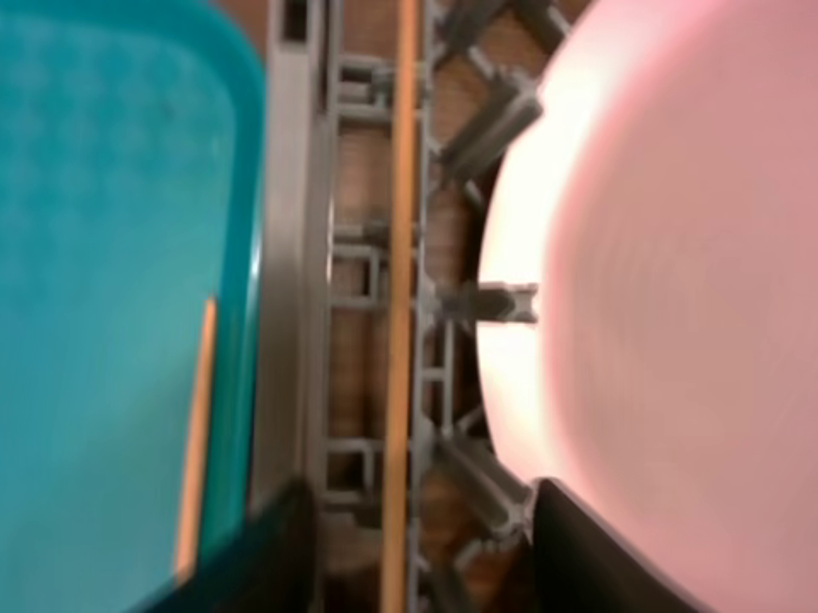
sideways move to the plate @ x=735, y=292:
Right by 4.8 in
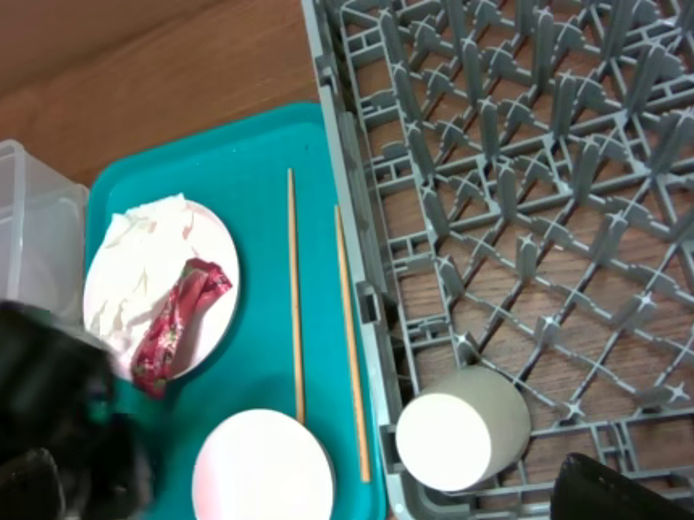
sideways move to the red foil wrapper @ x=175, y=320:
Left by 4.7 in
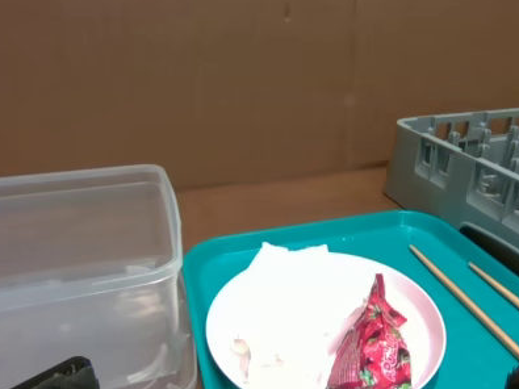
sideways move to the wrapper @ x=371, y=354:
Right by 1.7 in
